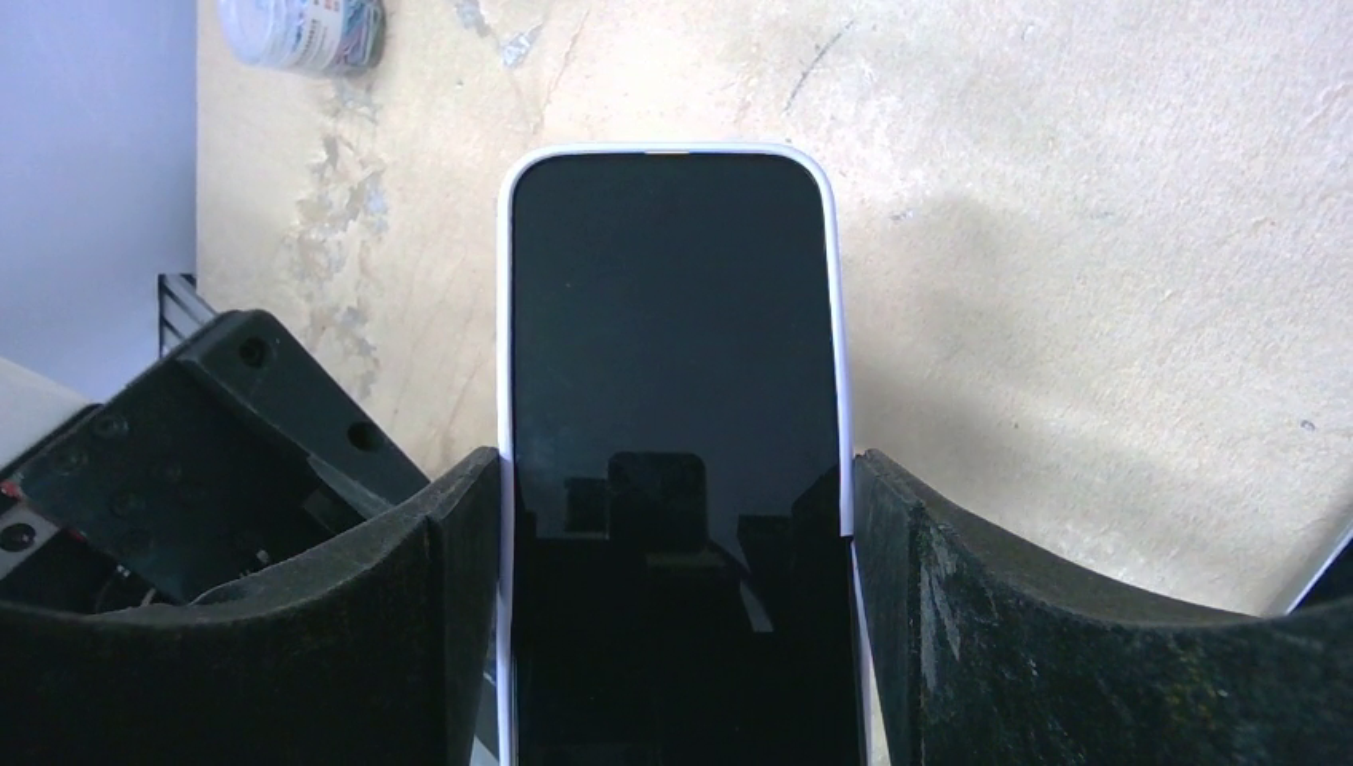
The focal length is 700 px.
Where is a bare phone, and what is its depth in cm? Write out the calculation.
Position in the image: (678, 658)
Endpoints: (503, 455), (849, 455)
Span in pixels = 849 - 503 = 346 px
Real span ≈ 7.1 cm
Depth = focal length · real span / span in pixels = 700 · 7.1 / 346 = 14.4 cm
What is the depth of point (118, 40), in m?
0.469
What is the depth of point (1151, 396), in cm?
18.7
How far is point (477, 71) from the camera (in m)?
0.317
